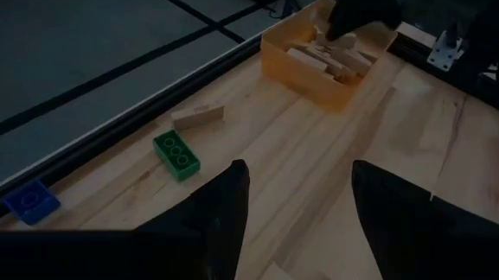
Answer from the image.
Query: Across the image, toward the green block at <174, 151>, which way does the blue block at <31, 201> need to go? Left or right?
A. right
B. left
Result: A
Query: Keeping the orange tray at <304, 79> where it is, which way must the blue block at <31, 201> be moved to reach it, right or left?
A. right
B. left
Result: A
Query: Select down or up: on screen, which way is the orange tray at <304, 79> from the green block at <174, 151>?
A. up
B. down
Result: A
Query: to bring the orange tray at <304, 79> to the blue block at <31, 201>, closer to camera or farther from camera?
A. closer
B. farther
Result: A
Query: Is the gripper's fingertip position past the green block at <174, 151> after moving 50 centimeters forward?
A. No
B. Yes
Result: B
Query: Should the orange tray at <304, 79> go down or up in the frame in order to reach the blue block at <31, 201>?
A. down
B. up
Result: A
